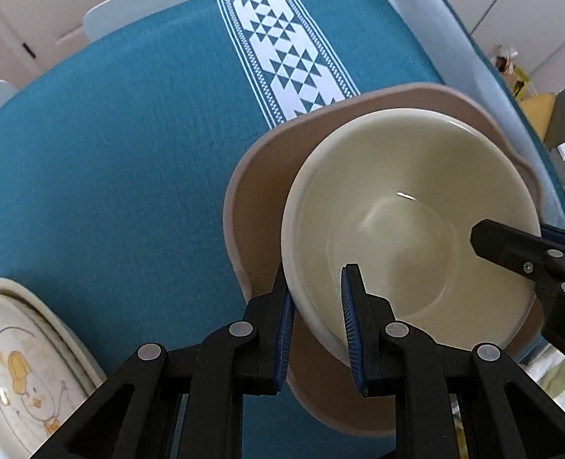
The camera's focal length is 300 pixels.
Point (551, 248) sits 8.0 cm from the camera.
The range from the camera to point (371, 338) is 7.4 cm.
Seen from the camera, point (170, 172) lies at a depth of 16.8 cm.
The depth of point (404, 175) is 12.2 cm.
